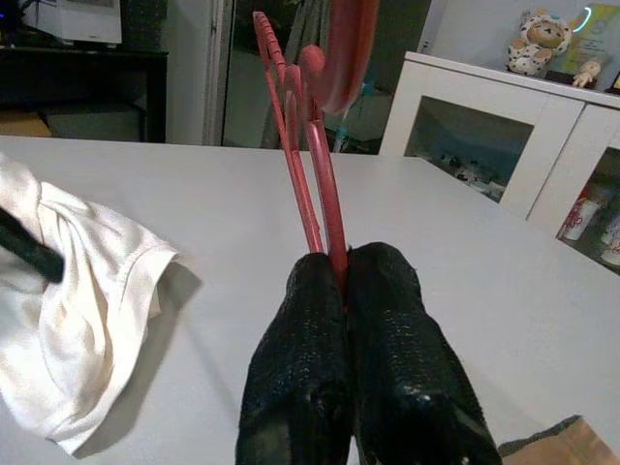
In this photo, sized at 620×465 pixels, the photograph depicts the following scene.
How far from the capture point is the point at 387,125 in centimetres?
100.6

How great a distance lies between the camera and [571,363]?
0.333 m

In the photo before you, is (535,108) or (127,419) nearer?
(127,419)

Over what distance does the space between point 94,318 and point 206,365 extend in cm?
7.5

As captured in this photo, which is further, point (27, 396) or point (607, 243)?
point (607, 243)

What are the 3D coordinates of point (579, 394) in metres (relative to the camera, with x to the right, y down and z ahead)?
(0.212, 0.126, 0.302)

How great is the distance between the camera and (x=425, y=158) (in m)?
1.024

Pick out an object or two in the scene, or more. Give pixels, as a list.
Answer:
- hanger (328, 190)

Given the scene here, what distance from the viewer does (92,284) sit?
0.816ft

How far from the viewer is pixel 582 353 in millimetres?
348

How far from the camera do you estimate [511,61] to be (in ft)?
3.518

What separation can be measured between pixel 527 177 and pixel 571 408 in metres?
0.700

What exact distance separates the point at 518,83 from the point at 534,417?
0.772 meters

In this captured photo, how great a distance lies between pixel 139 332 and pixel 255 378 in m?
0.199

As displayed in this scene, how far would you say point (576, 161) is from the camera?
2.653 ft

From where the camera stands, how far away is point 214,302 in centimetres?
30.8

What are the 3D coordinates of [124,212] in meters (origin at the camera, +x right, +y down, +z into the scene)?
(-0.186, -0.019, 0.400)

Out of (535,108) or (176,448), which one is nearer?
(176,448)
